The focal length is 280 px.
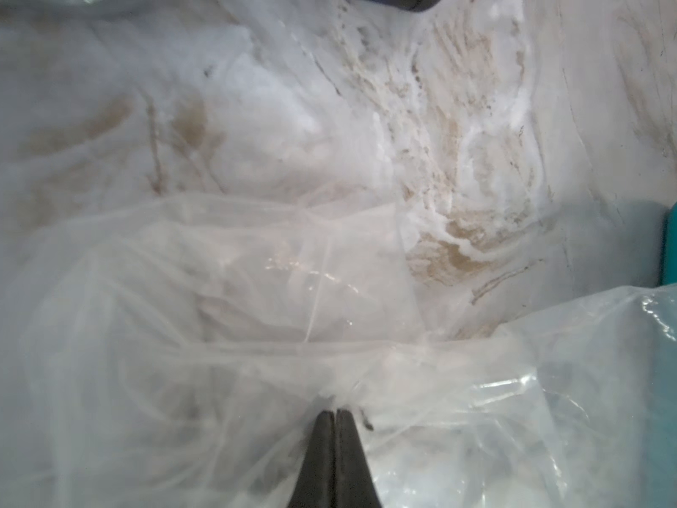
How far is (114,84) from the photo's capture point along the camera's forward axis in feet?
0.239

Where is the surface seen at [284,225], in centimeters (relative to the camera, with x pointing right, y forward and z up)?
(-1.7, 9.0, 0.8)

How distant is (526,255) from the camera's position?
5.53 inches

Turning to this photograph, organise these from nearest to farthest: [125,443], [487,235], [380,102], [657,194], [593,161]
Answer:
[125,443] < [380,102] < [487,235] < [593,161] < [657,194]

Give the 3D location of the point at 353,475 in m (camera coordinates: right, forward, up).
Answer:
(0.003, 0.065, -0.048)

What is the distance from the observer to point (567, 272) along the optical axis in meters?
0.154

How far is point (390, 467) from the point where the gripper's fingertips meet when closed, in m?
0.030

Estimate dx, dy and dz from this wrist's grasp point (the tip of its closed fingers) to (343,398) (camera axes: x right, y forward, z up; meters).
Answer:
(0.002, 0.003, 0.007)

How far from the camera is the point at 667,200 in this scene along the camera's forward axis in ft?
0.676

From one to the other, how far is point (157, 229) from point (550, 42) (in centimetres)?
19.8

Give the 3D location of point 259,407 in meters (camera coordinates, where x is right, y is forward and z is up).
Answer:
(-0.024, 0.085, -0.044)

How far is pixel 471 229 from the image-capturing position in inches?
4.94

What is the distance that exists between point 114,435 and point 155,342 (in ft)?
0.077

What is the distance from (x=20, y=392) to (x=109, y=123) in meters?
0.063

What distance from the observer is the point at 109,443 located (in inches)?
2.78

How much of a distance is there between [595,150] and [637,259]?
78 mm

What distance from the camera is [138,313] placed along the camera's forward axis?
0.074 meters

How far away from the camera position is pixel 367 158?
104 millimetres

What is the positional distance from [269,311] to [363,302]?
0.033 metres

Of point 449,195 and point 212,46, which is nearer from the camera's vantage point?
point 212,46

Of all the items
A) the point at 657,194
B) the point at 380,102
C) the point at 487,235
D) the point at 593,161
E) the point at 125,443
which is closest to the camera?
the point at 125,443

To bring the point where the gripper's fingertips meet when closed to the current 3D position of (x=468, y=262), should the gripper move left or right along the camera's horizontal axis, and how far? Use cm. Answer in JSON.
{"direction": "right", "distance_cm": 5.7}

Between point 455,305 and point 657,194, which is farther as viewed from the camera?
point 657,194

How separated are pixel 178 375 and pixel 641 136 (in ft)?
0.942

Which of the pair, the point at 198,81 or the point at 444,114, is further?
the point at 444,114

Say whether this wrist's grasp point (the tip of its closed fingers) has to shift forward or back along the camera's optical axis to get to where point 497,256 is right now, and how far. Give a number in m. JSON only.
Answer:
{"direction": "forward", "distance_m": 0.038}
